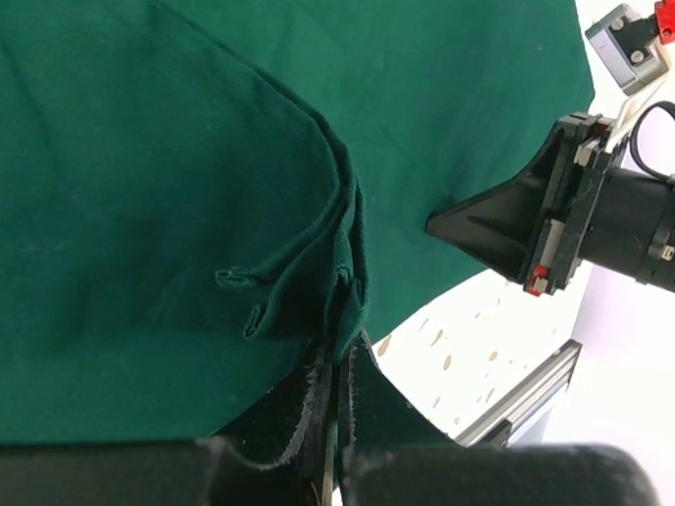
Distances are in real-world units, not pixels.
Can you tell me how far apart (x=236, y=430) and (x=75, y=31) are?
0.153m

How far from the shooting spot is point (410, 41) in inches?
10.69

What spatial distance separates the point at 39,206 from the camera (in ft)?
0.596

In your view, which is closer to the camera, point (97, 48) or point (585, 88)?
point (97, 48)

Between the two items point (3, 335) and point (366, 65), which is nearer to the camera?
point (3, 335)

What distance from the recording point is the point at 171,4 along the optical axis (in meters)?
0.186

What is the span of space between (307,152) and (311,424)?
0.518 ft

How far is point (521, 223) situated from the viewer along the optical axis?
0.300 meters

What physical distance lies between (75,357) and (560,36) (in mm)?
386

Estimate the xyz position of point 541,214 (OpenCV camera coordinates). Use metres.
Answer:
(0.116, -0.022, 0.276)

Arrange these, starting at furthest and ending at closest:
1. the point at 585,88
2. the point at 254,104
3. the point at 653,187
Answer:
the point at 585,88 → the point at 653,187 → the point at 254,104

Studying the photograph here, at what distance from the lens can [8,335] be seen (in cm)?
19.1

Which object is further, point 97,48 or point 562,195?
point 562,195

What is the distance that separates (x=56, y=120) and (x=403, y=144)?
0.187 metres

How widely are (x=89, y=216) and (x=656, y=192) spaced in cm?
26.4

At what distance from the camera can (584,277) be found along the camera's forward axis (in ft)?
2.130

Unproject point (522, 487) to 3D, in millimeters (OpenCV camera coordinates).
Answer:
(12, 15, 31)

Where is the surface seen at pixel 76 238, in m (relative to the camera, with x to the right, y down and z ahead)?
(-0.097, -0.005, 0.193)

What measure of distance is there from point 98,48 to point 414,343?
0.310 metres

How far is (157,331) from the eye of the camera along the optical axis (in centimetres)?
22.9

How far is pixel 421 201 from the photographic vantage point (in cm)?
33.2

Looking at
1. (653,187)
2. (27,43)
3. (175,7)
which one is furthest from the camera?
(653,187)

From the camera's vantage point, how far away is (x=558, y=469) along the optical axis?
0.032 metres
